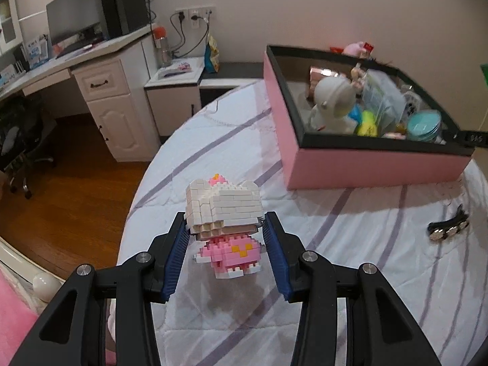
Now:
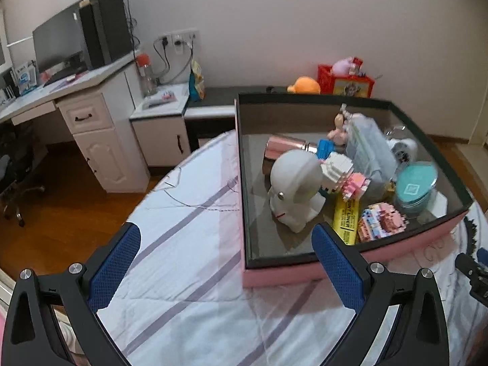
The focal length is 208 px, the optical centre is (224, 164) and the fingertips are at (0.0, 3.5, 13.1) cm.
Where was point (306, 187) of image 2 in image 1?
[343, 101]
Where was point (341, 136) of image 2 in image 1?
[357, 87]
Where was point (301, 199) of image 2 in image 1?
[339, 113]
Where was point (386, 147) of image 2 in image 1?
[397, 92]
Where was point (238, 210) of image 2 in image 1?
[276, 129]
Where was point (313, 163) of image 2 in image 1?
[346, 84]
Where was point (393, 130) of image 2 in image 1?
[401, 88]
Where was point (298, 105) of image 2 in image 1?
[321, 61]
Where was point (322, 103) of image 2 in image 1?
[340, 62]
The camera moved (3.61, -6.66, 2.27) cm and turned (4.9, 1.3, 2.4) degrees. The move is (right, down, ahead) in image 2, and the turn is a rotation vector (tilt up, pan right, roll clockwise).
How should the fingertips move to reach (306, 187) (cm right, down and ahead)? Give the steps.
Same point in image 1: (343, 101)
Lens distortion: too large to triangulate
Depth by eye ≈ 15.1 cm
Right of the camera ≈ 6.4 cm
Down from the camera ≈ 1.8 cm
Offset = (right, down, depth) − fingertips = (6.4, 1.8, 15.1) − (0.0, 3.5, 13.1) = (6.4, -1.7, 2.0) cm
Would closing now pinch that exact spot? no
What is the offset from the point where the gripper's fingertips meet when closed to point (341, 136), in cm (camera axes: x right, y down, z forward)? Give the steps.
Same point in image 1: (357, 87)
Lens distortion: too large to triangulate
Depth by eye ≈ 24.2 cm
Right of the camera ≈ 15.6 cm
Down from the camera ≈ -3.6 cm
Offset = (right, down, depth) − fingertips = (15.6, -3.6, 24.2) − (0.0, 3.5, 13.1) = (15.6, -7.1, 11.1) cm
Would closing now pinch that exact spot? no
